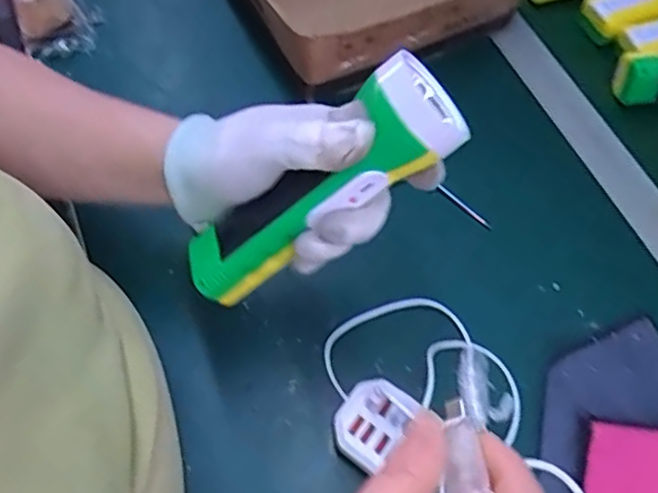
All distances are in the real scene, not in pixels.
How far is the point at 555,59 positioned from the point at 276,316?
356mm

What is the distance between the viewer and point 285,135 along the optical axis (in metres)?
0.29

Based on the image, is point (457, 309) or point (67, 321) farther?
point (457, 309)

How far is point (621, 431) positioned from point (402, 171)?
0.765 ft

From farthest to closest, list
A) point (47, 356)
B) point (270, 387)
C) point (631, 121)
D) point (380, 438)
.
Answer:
point (631, 121) → point (270, 387) → point (380, 438) → point (47, 356)

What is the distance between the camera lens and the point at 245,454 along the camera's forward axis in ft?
1.35

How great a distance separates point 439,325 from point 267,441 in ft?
0.47

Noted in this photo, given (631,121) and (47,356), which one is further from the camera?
(631,121)

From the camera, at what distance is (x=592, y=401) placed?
409 millimetres

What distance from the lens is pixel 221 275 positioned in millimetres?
341

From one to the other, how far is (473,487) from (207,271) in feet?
0.60

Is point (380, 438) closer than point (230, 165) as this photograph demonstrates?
No

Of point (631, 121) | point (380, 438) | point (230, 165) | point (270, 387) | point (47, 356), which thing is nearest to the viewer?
point (47, 356)

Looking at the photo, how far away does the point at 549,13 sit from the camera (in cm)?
60.0

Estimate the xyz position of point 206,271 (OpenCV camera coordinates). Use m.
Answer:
(-0.068, 0.014, 0.346)

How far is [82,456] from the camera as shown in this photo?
0.888 feet

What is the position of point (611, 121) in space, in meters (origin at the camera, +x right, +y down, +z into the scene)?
(0.245, -0.109, 0.539)

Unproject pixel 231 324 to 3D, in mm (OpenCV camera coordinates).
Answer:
(-70, 56, 448)

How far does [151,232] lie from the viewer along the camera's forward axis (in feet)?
1.55

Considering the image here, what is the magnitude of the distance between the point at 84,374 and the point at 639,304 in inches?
14.89

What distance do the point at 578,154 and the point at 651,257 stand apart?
10.5 centimetres

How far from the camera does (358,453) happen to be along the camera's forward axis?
0.38 m

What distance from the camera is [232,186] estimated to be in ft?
1.07
